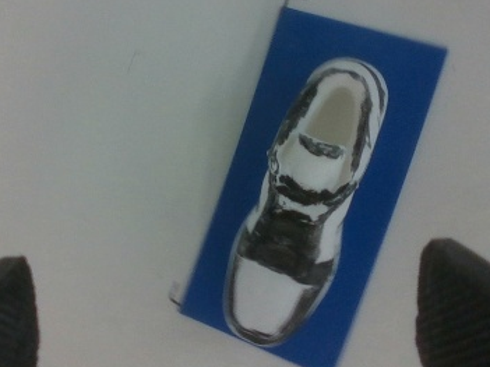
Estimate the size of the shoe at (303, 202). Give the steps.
Real size ≈ 17.1 cm
Edges: (256, 344), (350, 61)
Apparent size = √((350 - 256)² + (344 - 61)²) = 298 px
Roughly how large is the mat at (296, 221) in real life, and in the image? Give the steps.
Real size ≈ 19.3 cm
Edges: (251, 344), (367, 29)
Apparent size = √((367 - 251)² + (344 - 29)²) = 336 px
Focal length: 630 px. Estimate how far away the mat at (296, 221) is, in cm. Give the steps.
Depth = focal length · real size / apparent size = 630 · 19.3 / 336 = 36.2 cm
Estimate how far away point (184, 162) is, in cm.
39.3
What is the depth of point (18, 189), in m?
0.425
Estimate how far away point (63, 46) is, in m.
0.424
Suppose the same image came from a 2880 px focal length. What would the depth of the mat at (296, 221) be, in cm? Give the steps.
Depth = focal length · real size / apparent size = 2880 · 19.3 / 336 = 165.4 cm
